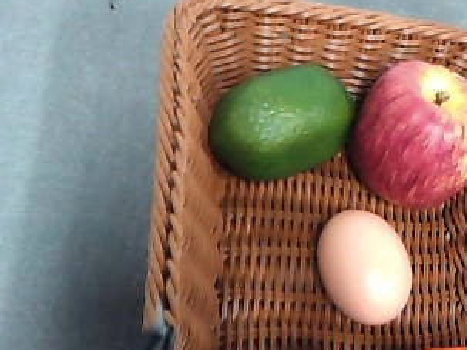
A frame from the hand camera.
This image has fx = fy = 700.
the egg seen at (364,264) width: 1.7 inches
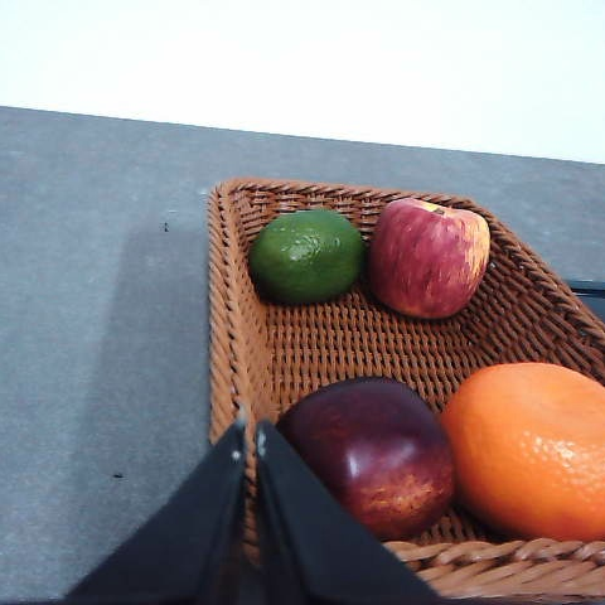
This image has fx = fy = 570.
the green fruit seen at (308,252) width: 2.8 inches
